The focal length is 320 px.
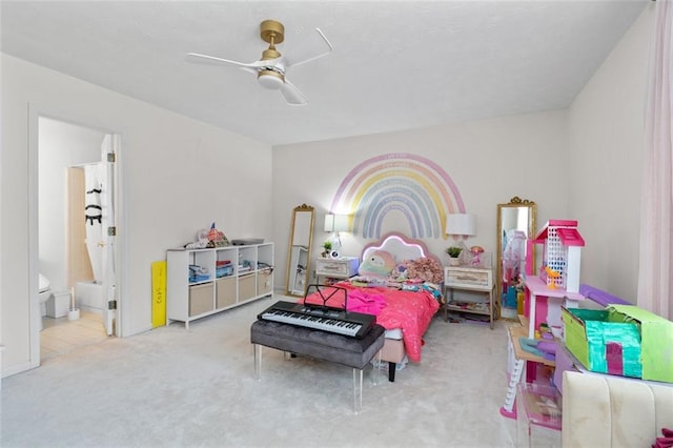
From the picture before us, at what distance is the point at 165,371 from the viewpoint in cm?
269

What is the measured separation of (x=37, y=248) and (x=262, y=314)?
2138 millimetres

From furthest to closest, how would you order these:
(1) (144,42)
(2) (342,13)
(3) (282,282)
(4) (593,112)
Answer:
(3) (282,282)
(4) (593,112)
(1) (144,42)
(2) (342,13)

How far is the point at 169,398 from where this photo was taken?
7.54 ft

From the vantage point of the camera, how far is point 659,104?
1.59 m

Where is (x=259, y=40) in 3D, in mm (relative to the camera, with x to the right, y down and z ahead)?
(-571, -1356, 2332)

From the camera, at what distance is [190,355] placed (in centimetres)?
301

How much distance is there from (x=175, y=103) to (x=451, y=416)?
13.4ft

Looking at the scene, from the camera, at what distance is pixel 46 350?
121 inches

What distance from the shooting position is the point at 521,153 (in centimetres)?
408

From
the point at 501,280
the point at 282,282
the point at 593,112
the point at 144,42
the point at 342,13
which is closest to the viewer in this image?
the point at 342,13

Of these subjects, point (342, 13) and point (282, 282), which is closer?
point (342, 13)

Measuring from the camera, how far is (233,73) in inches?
112

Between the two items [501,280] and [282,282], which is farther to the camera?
[282,282]

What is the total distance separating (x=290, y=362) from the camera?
2893 mm

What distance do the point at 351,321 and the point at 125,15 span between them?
8.50ft

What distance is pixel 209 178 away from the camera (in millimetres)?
4539

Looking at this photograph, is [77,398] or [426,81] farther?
[426,81]

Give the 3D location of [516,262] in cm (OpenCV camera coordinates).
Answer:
(232, 49, 407)

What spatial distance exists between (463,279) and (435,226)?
0.88m

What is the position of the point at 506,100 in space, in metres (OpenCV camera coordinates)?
(1.90, -1.38, 3.54)

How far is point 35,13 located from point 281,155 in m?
3.80

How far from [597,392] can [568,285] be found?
114 centimetres
